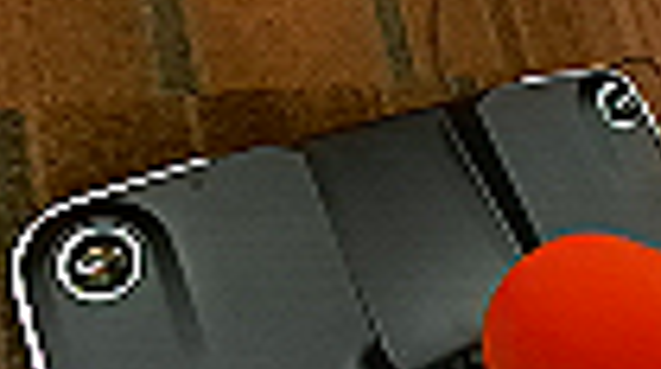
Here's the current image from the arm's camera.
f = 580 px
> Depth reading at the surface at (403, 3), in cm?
91.7 centimetres.
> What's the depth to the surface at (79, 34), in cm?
75.1 centimetres.
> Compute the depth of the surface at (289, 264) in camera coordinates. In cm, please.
49.8 centimetres.
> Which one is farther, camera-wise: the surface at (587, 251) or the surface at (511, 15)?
The surface at (511, 15).
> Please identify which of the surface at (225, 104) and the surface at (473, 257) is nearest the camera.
The surface at (473, 257).
